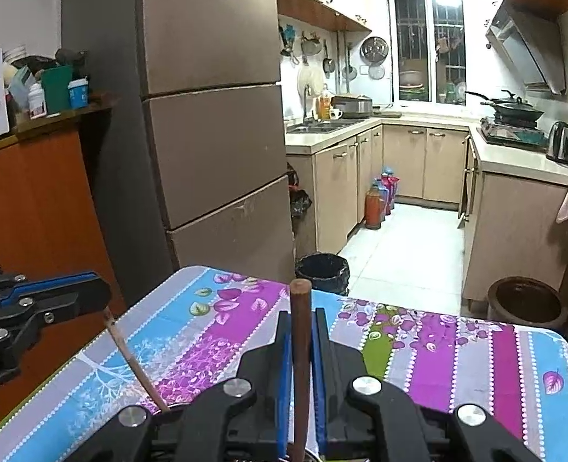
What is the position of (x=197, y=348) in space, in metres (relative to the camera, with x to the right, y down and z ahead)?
(-0.136, 0.181, 0.490)

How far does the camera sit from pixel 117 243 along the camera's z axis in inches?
41.43

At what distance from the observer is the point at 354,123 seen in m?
2.44

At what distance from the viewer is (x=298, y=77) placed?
2425 millimetres

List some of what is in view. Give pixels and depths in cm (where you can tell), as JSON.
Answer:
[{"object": "fridge", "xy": [202, 71], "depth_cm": 81.8}, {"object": "black bin", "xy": [322, 271]}]

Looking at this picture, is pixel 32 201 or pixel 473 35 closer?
pixel 32 201

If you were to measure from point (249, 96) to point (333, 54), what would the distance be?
2366mm

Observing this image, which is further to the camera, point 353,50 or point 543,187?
point 353,50

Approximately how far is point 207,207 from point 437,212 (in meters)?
2.42

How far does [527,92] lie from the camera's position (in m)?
1.94

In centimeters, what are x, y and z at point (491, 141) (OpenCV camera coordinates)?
(119.0, -53.2, 162.8)

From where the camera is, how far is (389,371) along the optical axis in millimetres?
415

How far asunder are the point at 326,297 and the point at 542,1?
1.84m

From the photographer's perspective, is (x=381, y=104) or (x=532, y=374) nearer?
(x=532, y=374)

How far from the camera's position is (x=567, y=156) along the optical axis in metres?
1.19

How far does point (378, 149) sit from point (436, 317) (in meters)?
2.38

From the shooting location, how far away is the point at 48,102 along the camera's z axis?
2.197 feet

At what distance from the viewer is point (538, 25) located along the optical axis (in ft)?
4.01
